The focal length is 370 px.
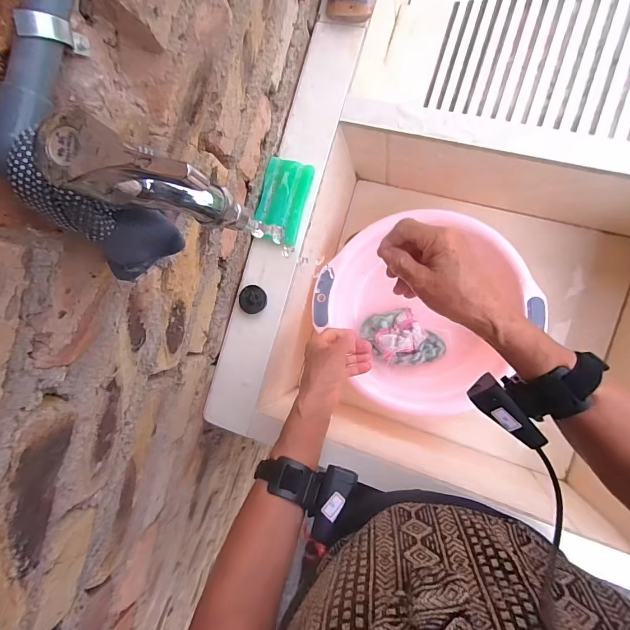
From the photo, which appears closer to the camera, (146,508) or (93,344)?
(93,344)

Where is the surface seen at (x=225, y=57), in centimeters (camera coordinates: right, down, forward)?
(-8.2, -23.7, 34.4)

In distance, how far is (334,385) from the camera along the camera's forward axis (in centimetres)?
42.0

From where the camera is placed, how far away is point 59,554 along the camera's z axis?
1.022 ft

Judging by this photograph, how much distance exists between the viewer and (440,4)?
1.908ft

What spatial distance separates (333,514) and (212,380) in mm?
239

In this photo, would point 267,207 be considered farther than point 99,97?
Yes

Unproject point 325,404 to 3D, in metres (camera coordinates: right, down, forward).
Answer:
(0.011, 0.098, 0.408)

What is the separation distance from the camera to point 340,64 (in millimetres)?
484

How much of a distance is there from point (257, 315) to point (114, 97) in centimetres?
29.8

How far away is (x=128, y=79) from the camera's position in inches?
10.59

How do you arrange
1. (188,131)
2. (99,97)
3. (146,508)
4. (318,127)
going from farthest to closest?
(318,127)
(146,508)
(188,131)
(99,97)

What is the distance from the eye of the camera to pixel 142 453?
39.4 centimetres

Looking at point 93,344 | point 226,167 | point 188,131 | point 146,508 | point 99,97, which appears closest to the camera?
point 99,97

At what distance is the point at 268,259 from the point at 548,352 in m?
0.336

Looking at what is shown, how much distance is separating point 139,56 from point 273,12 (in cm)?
19.8

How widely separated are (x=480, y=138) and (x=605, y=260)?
0.322 meters

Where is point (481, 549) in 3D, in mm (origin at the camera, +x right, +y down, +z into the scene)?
(133, 188, 299)

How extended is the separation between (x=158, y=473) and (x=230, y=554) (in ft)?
0.506

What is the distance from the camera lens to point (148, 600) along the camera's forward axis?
53.4 centimetres

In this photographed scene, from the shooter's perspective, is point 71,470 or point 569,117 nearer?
point 71,470

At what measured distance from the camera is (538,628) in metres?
0.224

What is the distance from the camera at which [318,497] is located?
0.378m
